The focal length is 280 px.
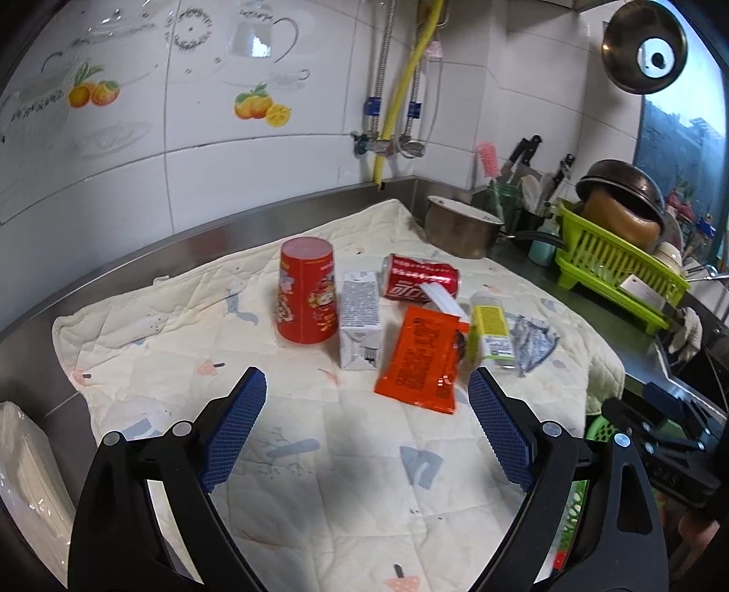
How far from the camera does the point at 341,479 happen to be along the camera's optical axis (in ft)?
0.65

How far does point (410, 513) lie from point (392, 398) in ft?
0.41

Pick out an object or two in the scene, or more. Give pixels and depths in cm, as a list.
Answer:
- quilt [364,477]: 20.2 cm

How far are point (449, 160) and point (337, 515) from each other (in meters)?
0.78

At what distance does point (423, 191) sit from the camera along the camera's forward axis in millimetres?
739

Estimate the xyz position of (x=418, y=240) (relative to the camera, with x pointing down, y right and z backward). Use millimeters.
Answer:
(-125, 118, -631)

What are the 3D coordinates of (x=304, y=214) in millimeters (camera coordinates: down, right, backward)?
(-134, -105, -449)

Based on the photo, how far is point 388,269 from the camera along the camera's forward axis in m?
0.39

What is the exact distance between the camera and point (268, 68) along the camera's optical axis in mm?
279

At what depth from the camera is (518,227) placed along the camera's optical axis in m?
0.73

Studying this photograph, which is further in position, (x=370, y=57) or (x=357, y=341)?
(x=370, y=57)

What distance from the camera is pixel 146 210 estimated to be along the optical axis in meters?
0.25

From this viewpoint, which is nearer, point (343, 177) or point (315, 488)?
point (315, 488)

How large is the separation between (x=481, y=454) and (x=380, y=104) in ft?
1.89

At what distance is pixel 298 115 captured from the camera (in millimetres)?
367

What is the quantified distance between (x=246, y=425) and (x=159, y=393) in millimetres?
227

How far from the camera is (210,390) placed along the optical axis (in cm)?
24.7

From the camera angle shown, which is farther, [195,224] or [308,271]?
[195,224]
